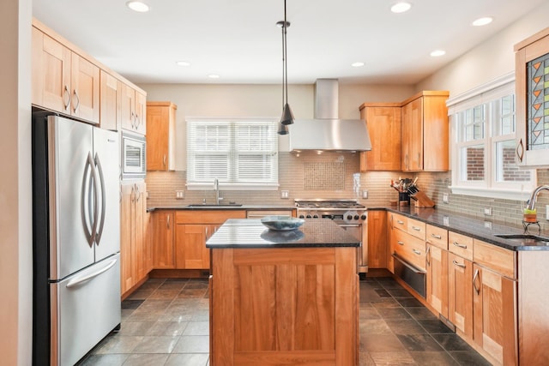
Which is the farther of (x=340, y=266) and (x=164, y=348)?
(x=164, y=348)

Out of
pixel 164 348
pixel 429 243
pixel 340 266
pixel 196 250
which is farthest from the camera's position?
pixel 196 250

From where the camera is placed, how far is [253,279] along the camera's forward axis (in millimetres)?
2119

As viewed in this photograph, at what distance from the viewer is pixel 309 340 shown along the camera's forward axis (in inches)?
83.8

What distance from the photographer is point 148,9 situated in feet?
9.25

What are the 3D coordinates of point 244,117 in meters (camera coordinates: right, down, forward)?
(-0.46, -0.99, 5.05)

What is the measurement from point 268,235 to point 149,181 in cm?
328

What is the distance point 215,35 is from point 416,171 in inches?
116

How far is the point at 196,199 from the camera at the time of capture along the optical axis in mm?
5086

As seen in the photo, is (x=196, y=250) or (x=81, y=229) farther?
(x=196, y=250)

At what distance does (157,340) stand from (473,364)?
2434 mm

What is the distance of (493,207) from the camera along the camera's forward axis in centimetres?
331

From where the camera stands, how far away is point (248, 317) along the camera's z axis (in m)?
2.12

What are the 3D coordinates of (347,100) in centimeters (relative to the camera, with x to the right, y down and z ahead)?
(110, -123, 506)

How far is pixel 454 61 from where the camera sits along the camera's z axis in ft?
13.2

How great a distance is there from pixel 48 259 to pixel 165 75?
3.12 m

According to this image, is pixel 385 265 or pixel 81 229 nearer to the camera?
pixel 81 229

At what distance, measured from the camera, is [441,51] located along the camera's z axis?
378cm

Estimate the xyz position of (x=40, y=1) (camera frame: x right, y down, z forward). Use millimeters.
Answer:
(-1862, -1448, 2689)

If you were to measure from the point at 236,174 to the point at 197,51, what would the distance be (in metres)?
1.92

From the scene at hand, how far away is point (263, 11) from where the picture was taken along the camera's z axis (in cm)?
287

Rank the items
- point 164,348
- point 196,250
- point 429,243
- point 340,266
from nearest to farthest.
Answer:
point 340,266 < point 164,348 < point 429,243 < point 196,250

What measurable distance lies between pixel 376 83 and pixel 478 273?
3.35 metres
